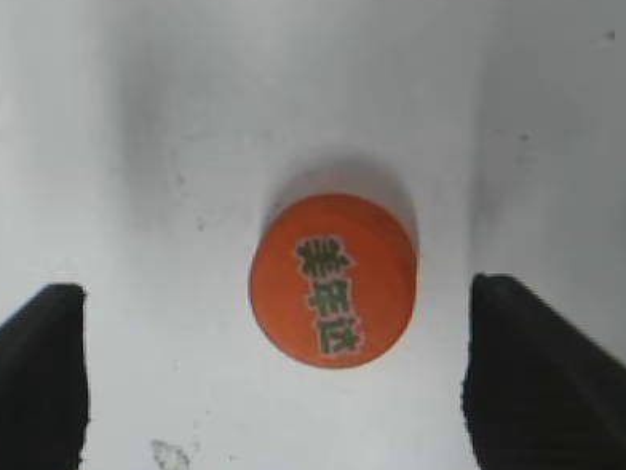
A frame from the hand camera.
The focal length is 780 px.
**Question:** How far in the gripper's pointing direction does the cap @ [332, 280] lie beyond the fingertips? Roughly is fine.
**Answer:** approximately 6 mm

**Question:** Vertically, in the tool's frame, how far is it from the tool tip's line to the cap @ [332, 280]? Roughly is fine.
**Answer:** 7 mm up

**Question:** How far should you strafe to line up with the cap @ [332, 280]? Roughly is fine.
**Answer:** 9 mm right

